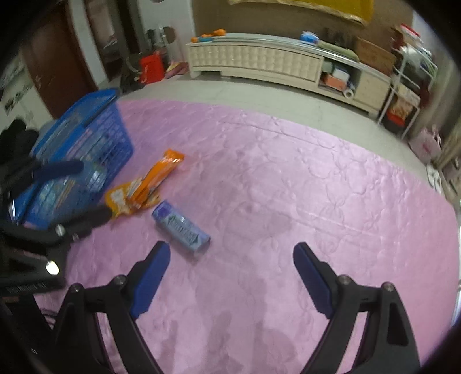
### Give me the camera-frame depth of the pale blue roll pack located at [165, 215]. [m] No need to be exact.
0.21 m

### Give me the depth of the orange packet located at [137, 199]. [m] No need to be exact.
0.22 m

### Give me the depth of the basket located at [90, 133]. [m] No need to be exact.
0.17 m

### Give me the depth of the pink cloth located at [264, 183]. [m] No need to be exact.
0.24 m

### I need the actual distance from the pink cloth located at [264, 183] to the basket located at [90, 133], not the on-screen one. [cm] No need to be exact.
26 cm

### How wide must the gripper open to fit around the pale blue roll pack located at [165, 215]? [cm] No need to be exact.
3 cm

